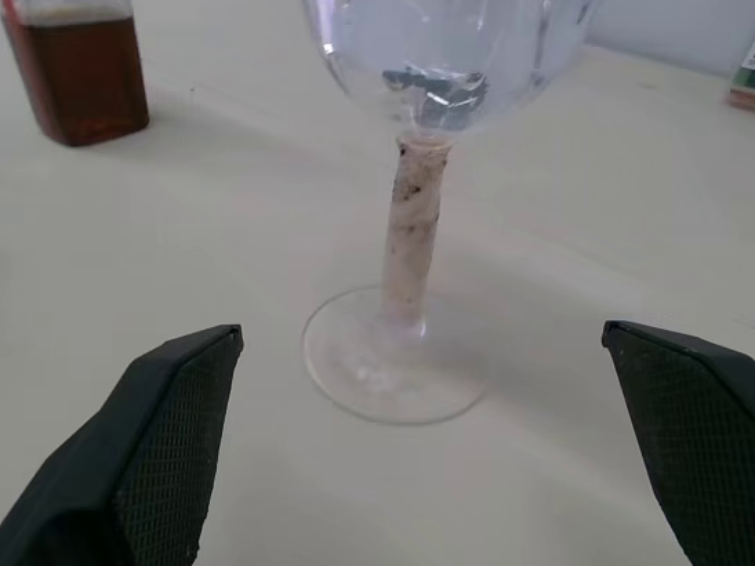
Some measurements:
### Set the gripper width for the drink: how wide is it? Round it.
0.06 m

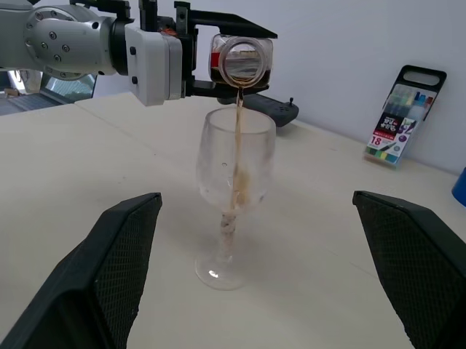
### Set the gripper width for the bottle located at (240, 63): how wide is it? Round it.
0.05 m

